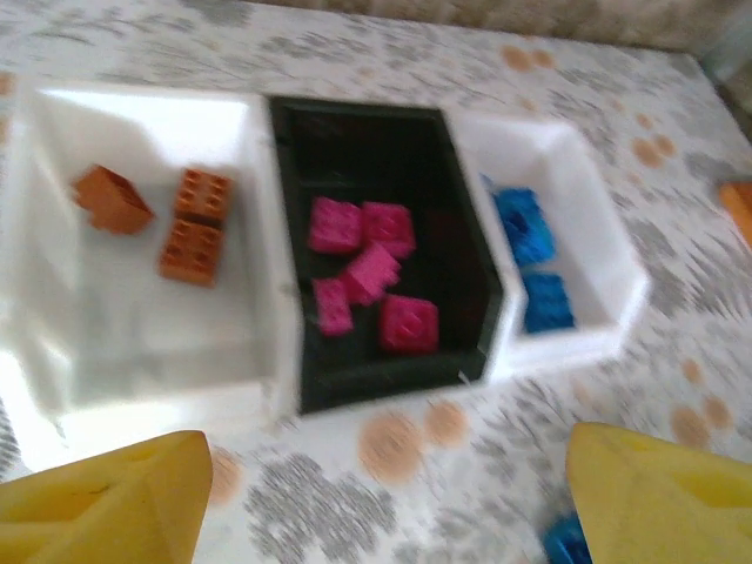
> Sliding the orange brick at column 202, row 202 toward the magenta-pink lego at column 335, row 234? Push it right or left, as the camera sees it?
Right
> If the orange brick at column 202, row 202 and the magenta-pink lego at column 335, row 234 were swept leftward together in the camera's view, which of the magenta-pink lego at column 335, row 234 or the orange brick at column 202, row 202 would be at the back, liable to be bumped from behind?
The magenta-pink lego
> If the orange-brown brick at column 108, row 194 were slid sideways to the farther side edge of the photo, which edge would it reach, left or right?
Right
